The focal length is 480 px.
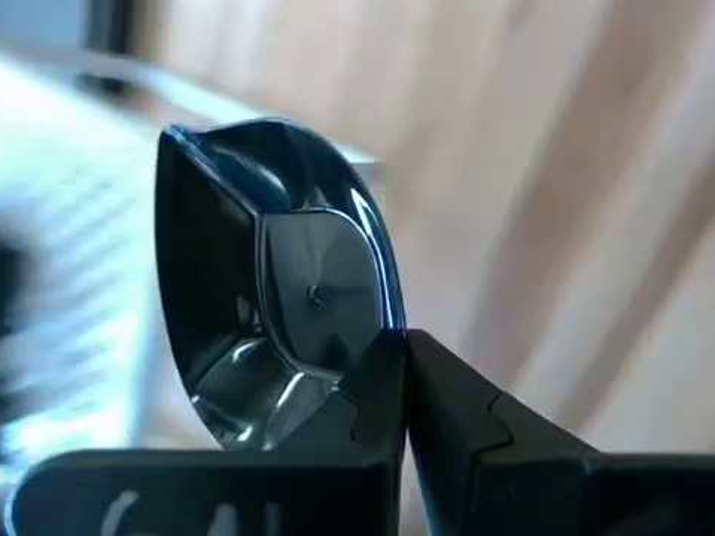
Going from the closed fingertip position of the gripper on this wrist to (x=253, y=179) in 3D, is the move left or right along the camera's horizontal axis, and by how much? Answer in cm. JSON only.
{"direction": "left", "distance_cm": 4.1}

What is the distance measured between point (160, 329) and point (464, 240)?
0.170m

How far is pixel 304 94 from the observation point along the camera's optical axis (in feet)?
1.024

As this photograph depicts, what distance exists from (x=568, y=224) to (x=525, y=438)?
0.703 feet

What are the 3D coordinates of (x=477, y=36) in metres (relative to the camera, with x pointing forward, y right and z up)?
(0.257, 0.064, 0.124)

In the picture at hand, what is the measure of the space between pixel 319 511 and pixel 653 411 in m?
0.266

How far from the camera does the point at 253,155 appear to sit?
136 millimetres

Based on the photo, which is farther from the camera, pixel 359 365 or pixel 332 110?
pixel 332 110

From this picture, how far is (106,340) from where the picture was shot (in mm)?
195

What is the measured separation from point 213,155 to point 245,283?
38 millimetres

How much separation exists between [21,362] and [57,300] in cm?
4.8

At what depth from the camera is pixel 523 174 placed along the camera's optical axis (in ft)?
0.843

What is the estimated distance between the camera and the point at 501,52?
253 millimetres

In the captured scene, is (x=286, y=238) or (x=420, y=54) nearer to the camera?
(x=286, y=238)

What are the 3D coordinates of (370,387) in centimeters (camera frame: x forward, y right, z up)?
(7.4, 0.2, -1.9)

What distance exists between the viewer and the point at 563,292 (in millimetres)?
256

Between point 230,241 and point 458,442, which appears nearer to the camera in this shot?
point 458,442

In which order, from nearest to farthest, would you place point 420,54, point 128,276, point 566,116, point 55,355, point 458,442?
point 458,442 < point 128,276 < point 55,355 < point 566,116 < point 420,54

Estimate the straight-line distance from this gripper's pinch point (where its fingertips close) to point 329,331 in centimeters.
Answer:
3.2

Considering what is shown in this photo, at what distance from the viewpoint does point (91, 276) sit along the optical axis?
0.635ft

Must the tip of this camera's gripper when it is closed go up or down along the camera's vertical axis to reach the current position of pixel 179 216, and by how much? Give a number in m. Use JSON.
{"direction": "up", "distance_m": 0.035}

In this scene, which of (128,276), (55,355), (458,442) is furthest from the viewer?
(55,355)

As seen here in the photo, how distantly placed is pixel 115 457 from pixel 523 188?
25.4 cm

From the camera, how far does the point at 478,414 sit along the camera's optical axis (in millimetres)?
67

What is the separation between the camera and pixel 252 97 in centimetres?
33.1

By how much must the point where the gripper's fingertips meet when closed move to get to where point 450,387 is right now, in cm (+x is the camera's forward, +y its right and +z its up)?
(-3.4, 0.3, 0.1)

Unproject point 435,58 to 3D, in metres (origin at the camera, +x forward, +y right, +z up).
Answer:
(0.270, 0.044, 0.117)
